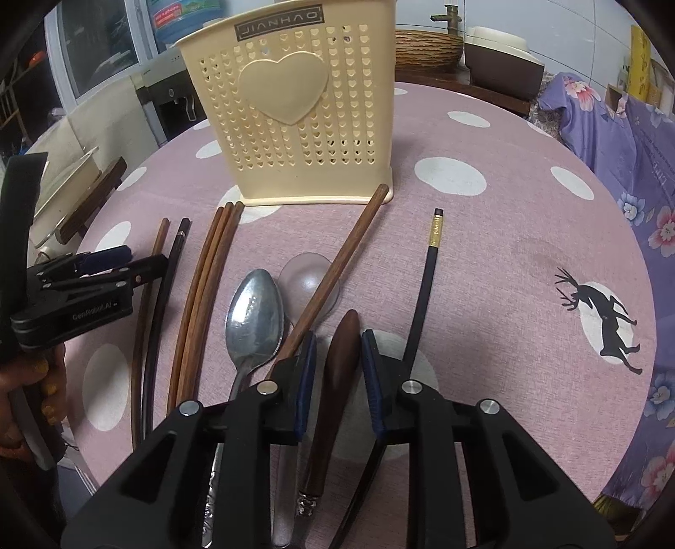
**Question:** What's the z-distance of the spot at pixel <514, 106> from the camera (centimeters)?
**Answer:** Estimated at 46.6 cm.

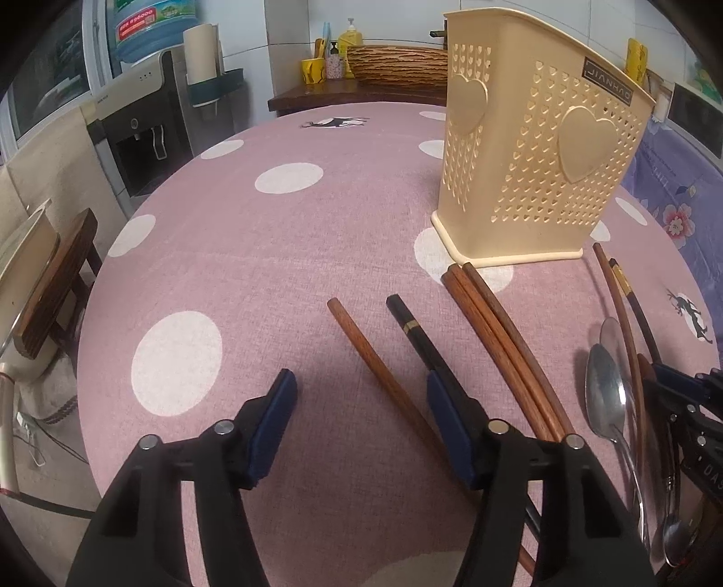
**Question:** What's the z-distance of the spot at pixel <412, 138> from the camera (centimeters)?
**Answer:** Estimated at 32.2 cm.

